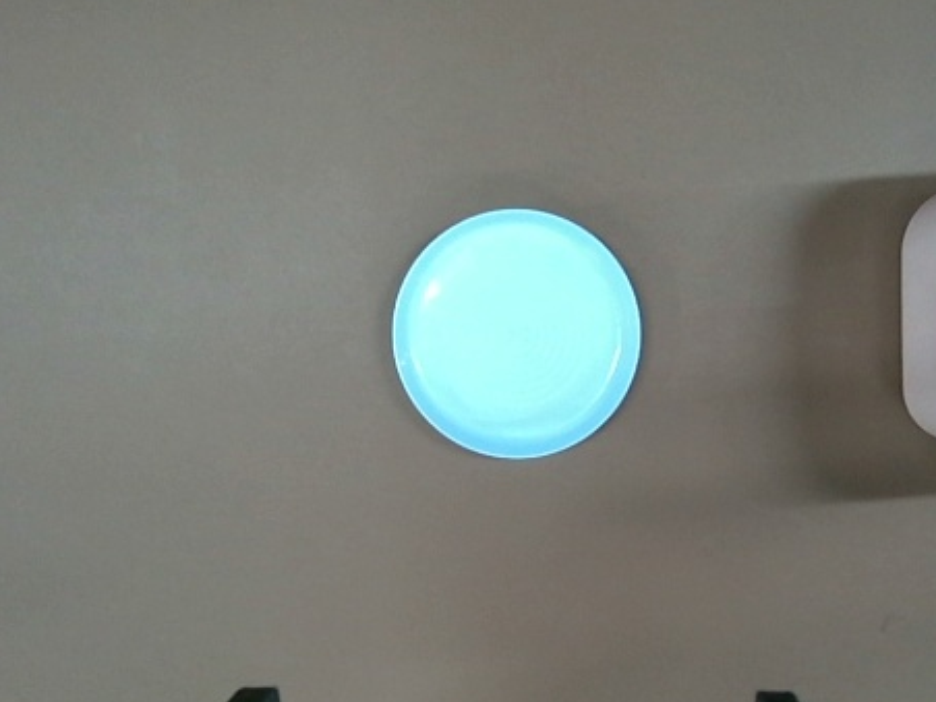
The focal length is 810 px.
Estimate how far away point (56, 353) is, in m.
0.59
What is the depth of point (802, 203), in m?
0.62
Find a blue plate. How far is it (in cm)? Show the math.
Position in the image: (516, 311)
Edges: (517, 210), (517, 458)
Size in pixels = 458 - 210 = 248 px
True size: about 18.6 cm
Depth = focal length * true size / size in pixels = 810 * 18.6 / 248 = 60.8 cm
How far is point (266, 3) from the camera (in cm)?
56.9
